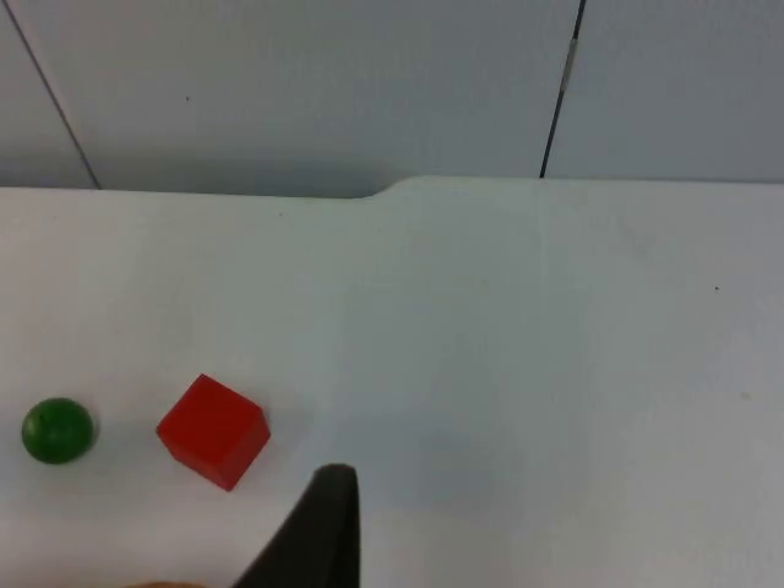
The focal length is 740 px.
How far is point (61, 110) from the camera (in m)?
0.602
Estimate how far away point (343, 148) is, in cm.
62.3
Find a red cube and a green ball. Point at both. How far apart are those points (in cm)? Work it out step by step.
Red cube: pixel (213, 431), depth ≈ 46.9 cm
Green ball: pixel (58, 429), depth ≈ 48.4 cm
Gap across the image ≈ 10.2 cm
Depth gap = 48.4 − 46.9 = 1.5 cm
Straight-line distance = √(gap across the image² + depth gap²) = √(10.2² + 1.5²) = 10.3 cm
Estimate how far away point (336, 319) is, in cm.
57.0
